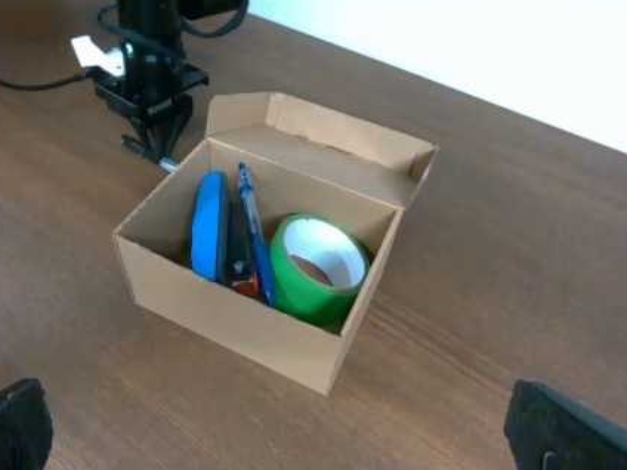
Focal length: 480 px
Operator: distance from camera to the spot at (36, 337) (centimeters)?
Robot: The depth is 40.2 cm.
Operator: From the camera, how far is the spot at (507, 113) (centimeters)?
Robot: Somewhere near 68.4 cm.
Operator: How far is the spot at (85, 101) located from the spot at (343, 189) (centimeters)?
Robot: My estimate is 41.6 cm.
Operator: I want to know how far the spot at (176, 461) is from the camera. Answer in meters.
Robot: 0.351 m from the camera.
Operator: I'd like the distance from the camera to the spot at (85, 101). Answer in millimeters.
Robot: The depth is 620 mm.
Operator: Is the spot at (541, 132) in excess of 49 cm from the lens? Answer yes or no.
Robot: Yes.
